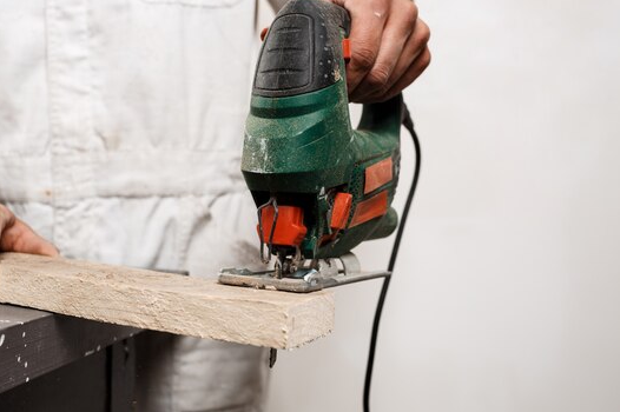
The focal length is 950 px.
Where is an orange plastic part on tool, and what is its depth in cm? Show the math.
Position in the image: (283, 225)
Edge pixels: (262, 220), (307, 231)
Apparent size = √((307 − 262)² + (231 − 220)²) = 46 px
Actual size ≈ 3.2 cm
Depth = focal length × actual size / apparent size = 950 × 3.2 / 46 = 66.1 cm
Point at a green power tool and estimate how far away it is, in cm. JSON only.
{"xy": [316, 155], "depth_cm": 63.6}
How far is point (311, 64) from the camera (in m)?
0.63
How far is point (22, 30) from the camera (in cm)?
91.9
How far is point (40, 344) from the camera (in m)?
0.65
